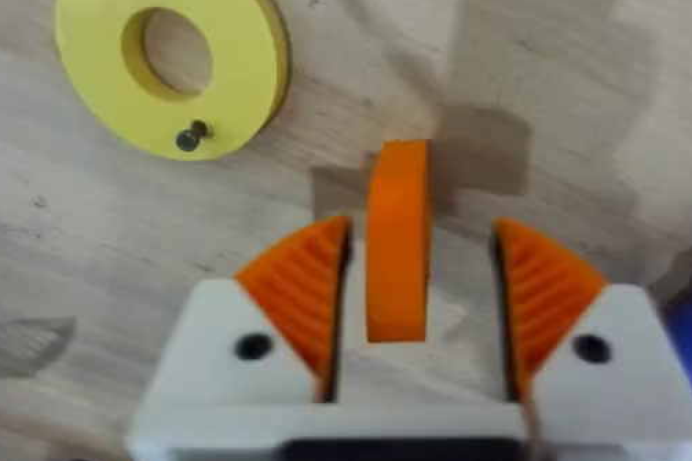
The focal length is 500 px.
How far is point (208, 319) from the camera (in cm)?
12.2
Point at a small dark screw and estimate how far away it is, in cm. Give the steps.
Location: (190, 138)
Edge pixels: (179, 148), (205, 123)
Size in the image = √((205 − 179)² + (148 − 123)²) = 36 px
Real size ≈ 1.5 cm
Depth = focal length × real size ÷ size in the image = 500 × 1.5 ÷ 36 = 20.8 cm
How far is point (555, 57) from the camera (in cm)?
20.9
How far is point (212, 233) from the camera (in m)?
0.256
